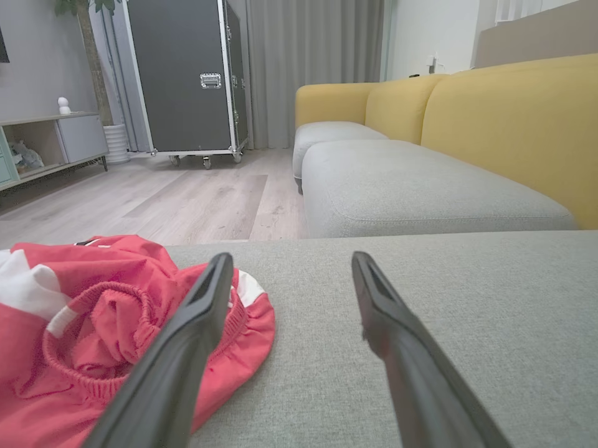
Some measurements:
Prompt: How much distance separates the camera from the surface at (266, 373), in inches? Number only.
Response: 8.9

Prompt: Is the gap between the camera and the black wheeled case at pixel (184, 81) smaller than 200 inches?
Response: Yes

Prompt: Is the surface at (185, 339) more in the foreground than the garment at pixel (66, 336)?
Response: Yes

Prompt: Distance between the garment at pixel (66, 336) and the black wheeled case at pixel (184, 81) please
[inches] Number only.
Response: 101.7

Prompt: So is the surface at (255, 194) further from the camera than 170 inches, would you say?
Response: No

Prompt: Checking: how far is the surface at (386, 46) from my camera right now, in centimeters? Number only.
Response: 320.0

